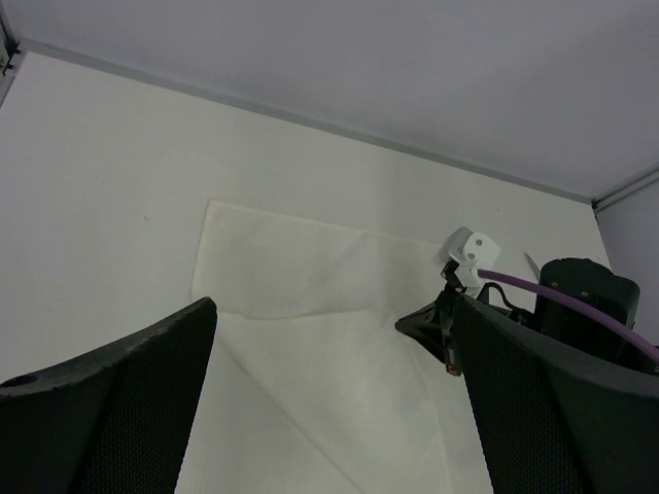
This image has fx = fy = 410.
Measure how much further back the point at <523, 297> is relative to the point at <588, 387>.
around 0.654 m
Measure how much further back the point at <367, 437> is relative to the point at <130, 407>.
around 0.433 m
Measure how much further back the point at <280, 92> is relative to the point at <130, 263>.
around 0.161 m
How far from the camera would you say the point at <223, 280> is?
around 0.531 m
